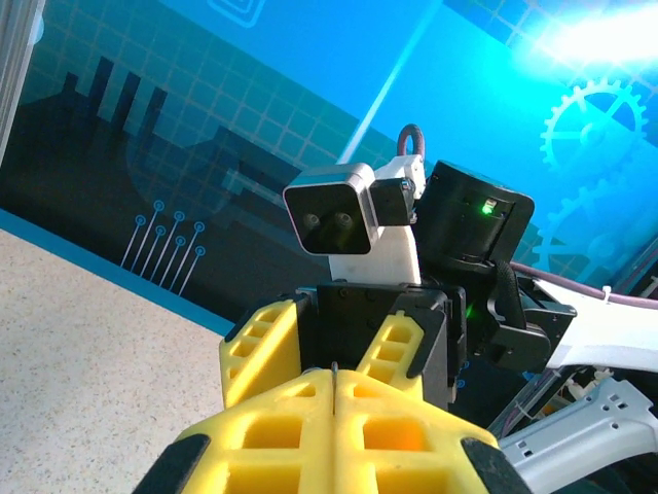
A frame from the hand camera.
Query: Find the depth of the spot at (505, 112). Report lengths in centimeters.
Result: 59.3 cm
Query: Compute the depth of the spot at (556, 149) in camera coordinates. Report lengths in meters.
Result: 0.609 m
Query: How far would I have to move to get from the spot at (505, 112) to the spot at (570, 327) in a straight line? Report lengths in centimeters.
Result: 40.2 cm
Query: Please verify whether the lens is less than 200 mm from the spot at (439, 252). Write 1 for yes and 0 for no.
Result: 0
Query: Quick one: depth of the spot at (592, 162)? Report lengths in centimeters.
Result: 61.4 cm
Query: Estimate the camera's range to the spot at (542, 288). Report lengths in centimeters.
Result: 32.4 cm
